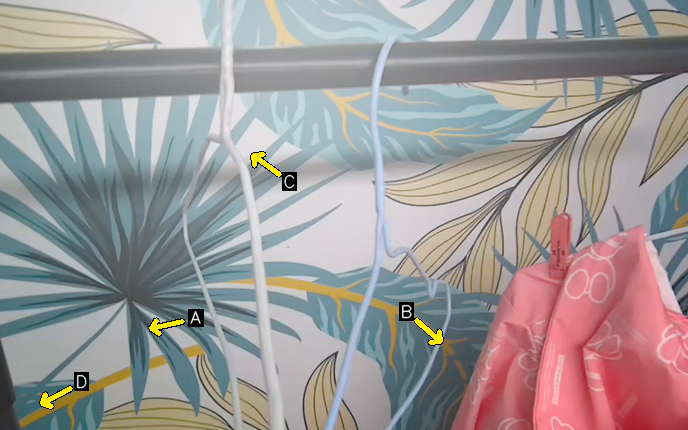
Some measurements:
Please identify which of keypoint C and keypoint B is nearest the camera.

keypoint C

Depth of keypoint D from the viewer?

55.4 centimeters

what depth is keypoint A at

58.4 centimeters

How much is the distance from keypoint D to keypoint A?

17.4 centimeters

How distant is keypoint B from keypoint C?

37.1 centimeters

